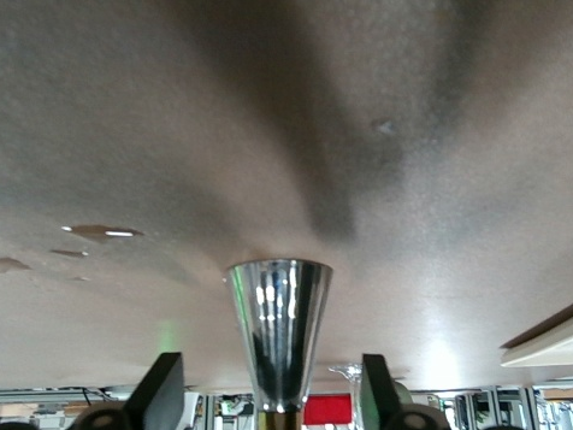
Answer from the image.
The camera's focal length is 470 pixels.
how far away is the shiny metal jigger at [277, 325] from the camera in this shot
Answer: 159 mm, roughly.
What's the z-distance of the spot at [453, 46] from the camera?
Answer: Depth: 65 mm.
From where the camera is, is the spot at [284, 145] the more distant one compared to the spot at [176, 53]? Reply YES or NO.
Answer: YES
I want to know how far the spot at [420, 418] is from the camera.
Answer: That's 112 mm.
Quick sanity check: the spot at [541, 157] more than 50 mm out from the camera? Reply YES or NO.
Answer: YES
